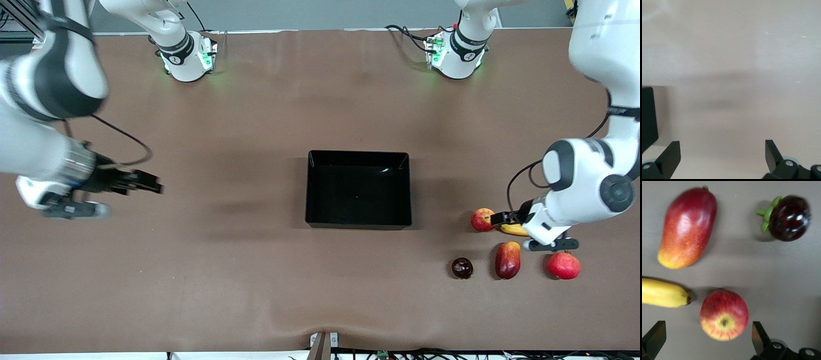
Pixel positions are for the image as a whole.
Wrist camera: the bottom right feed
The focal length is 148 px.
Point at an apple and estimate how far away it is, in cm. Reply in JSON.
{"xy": [724, 314], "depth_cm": 20.4}
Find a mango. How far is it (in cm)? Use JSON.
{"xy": [688, 227], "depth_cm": 18.6}
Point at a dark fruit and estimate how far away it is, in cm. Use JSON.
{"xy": [789, 212], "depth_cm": 19.0}
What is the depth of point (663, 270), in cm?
25.3
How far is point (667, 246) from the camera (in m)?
0.196
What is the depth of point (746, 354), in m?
0.295
